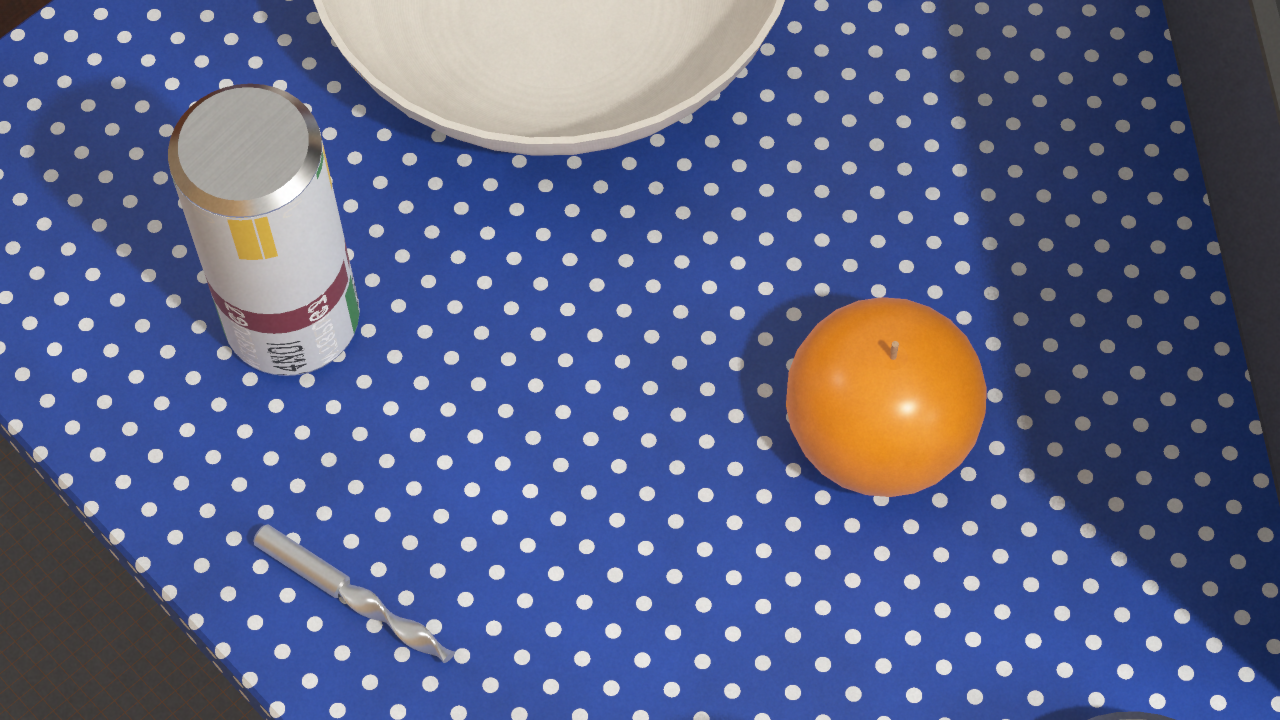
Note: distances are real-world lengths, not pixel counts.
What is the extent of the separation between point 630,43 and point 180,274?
0.20 meters

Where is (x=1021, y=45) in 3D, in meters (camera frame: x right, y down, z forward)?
(0.156, -0.128, 1.081)

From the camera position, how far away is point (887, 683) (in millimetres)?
963

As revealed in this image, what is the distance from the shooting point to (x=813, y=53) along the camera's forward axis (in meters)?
1.08

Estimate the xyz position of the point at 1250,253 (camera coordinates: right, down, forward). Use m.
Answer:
(0.217, -0.038, 0.942)

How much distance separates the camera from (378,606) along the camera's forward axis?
38.11 inches

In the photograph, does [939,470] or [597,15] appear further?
[597,15]

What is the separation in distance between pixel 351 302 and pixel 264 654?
0.450 feet

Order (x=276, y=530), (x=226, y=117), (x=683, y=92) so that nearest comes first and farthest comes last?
(x=226, y=117) → (x=276, y=530) → (x=683, y=92)

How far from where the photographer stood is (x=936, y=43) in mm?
1082

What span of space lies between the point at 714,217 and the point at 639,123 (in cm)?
6.5

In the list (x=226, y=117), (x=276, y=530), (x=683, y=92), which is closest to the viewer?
(x=226, y=117)

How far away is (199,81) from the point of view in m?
1.08

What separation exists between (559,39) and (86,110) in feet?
0.64

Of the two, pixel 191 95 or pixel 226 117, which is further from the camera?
pixel 191 95

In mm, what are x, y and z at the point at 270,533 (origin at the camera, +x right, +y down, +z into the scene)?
(-137, 64, 980)

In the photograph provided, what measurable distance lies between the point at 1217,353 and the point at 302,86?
0.38 m

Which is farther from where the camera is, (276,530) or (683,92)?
(683,92)

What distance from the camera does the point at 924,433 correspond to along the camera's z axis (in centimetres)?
94.3

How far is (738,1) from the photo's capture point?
106.6 centimetres

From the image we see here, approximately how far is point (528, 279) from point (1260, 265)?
0.933 feet

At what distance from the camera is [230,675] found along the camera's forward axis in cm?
97.8

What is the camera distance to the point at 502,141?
3.274 ft
